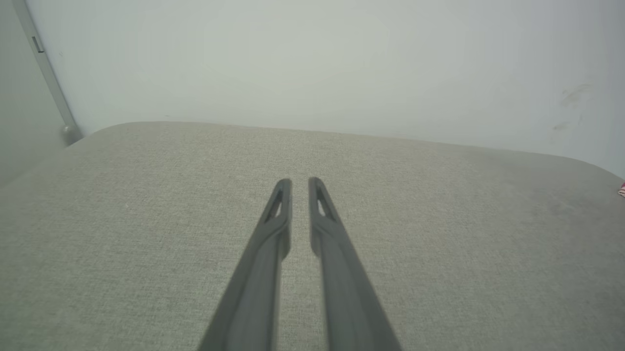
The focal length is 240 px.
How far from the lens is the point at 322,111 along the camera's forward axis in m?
0.649

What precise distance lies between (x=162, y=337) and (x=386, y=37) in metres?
0.639

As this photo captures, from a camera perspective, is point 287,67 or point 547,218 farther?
point 287,67

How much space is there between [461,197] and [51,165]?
1.857 ft

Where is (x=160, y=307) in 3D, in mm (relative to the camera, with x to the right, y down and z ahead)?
(-113, 107, 175)

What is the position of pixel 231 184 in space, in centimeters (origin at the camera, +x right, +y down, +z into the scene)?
(-10.0, 2.3, 30.0)

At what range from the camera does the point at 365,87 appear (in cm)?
61.5

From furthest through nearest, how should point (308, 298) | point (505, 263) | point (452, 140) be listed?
point (452, 140)
point (505, 263)
point (308, 298)

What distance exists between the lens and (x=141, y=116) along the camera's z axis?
26.17 inches

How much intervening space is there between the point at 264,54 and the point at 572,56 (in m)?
0.772

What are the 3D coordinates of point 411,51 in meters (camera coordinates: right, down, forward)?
(0.241, -0.274, 0.569)

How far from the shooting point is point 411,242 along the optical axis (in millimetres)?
247

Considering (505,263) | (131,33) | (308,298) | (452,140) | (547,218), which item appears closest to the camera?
(308,298)

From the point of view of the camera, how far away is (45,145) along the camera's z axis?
23.68 inches

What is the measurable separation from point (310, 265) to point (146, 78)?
65.7 cm

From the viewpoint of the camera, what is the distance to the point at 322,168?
348 millimetres

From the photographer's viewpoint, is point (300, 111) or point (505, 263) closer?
point (505, 263)

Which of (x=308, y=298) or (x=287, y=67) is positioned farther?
(x=287, y=67)

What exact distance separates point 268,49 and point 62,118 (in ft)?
2.019

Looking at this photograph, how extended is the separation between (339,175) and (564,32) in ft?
2.267

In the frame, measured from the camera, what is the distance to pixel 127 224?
0.769ft

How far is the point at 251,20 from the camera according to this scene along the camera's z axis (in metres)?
0.539

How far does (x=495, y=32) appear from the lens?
0.546 meters
